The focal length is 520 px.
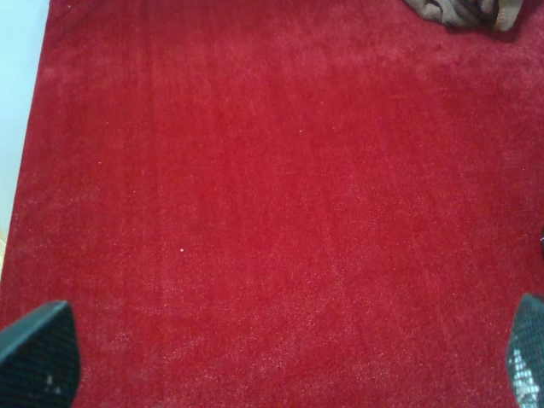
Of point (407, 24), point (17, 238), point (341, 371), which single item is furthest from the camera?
point (407, 24)

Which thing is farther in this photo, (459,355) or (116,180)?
(116,180)

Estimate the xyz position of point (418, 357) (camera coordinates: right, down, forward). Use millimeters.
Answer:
(101, 105, 361)

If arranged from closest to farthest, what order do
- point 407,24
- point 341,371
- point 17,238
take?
point 341,371
point 17,238
point 407,24

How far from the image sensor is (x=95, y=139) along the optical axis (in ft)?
1.70

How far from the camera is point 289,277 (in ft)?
1.33

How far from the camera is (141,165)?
49.2 cm

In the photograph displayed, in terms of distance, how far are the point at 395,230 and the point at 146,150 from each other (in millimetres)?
247

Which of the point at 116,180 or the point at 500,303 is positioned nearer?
the point at 500,303

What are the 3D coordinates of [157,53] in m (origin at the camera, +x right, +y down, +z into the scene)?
(-0.130, -0.172, 0.594)

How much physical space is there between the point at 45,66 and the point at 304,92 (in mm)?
302

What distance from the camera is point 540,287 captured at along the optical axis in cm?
38.4

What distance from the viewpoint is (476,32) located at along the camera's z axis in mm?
565

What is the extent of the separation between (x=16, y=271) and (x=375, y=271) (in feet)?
0.95

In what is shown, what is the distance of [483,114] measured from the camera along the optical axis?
19.48 inches

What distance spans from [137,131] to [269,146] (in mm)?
135

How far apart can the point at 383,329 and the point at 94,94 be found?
1.274 ft

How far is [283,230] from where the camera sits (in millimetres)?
433

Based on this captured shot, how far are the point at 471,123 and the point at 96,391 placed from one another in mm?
390

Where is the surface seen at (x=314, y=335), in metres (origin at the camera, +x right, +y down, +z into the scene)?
(0.031, 0.094, 0.376)

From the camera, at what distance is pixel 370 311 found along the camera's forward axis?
383 millimetres

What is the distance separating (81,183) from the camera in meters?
0.48
